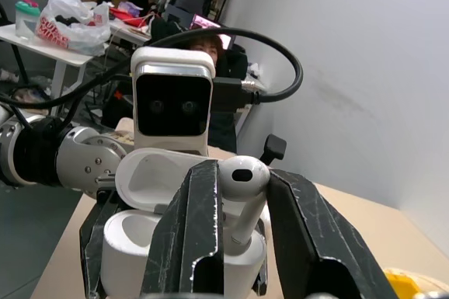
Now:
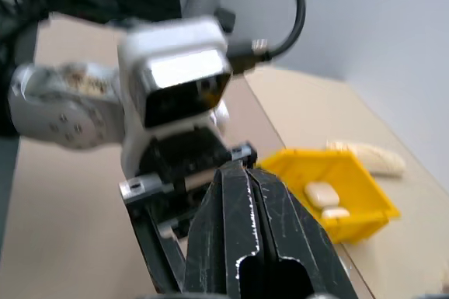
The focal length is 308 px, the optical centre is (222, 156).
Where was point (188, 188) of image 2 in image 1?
hidden
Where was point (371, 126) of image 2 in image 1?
[435, 260]
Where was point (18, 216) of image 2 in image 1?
[41, 287]
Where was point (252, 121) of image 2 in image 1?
hidden
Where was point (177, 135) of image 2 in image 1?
hidden
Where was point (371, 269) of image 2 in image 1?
out of view
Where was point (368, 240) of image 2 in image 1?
out of view
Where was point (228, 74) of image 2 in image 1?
moved
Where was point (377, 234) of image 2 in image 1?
out of view
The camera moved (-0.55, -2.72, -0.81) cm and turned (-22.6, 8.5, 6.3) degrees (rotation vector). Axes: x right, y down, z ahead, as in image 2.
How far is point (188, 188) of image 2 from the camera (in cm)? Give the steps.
In image 1: hidden, so can't triangulate
Estimated depth ≈ 16.3 cm
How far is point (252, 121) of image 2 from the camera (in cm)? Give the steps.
In image 1: hidden, so can't triangulate
Estimated depth ≈ 54.3 cm
